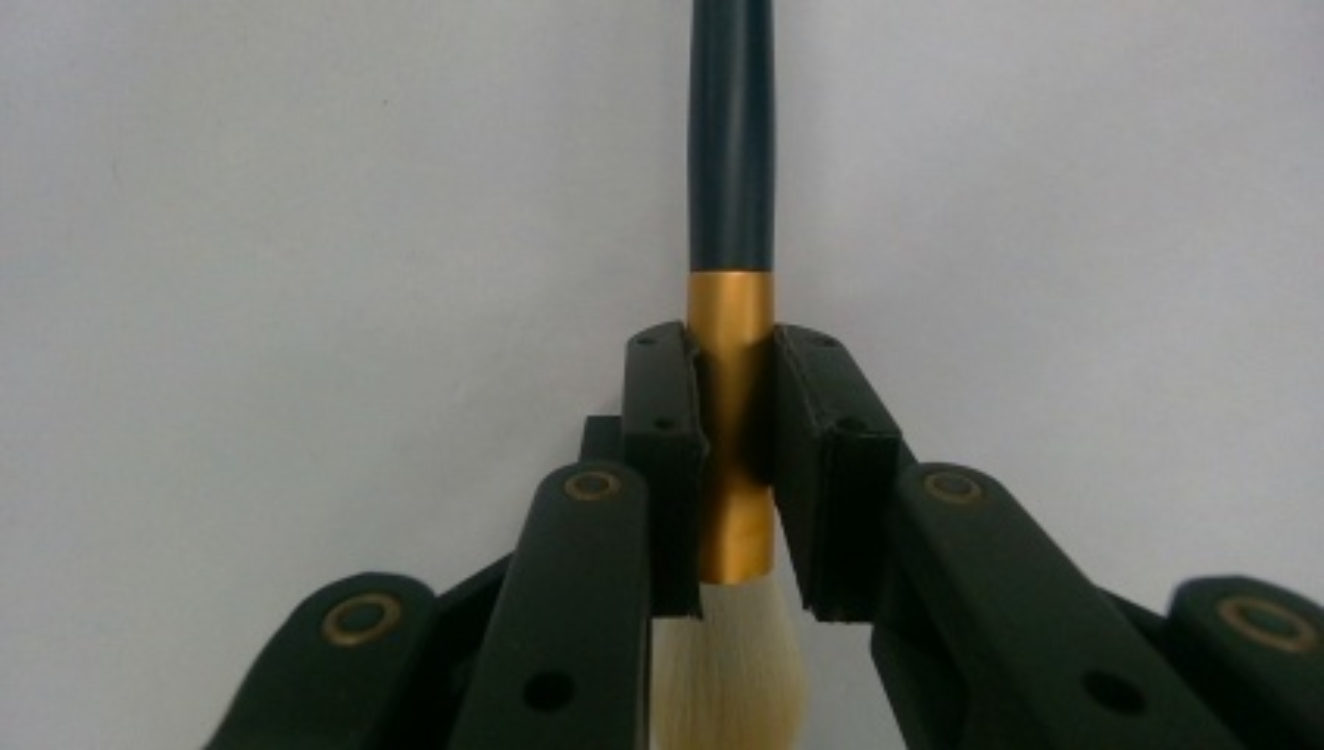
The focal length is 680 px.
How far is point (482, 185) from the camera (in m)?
0.126
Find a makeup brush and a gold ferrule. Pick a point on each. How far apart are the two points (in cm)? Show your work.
Makeup brush: pixel (729, 679), depth ≈ 9.2 cm
Gold ferrule: pixel (729, 292), depth ≈ 8.9 cm
Difference in the image plane ≈ 5.2 cm
Depth difference = 9.2 - 8.9 = 0.3 cm
Distance = √(difference in the image plane² + depth difference²) = √(5.2² + 0.3²) = 5.2 cm
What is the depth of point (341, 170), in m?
0.124
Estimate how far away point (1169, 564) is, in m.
0.143
